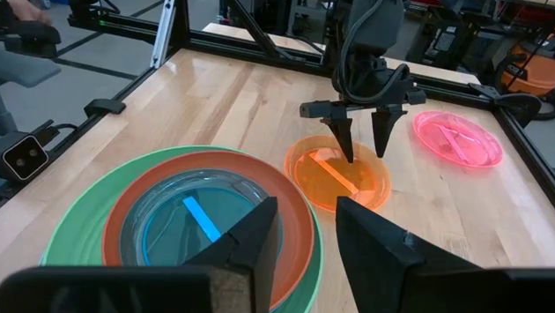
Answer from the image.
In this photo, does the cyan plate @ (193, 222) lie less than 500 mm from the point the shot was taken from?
yes
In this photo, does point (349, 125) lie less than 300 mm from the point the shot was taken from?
no
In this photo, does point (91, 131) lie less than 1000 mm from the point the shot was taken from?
yes
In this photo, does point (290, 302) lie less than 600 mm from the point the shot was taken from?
yes
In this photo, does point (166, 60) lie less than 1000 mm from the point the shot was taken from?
yes
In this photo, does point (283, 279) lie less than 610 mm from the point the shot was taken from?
yes
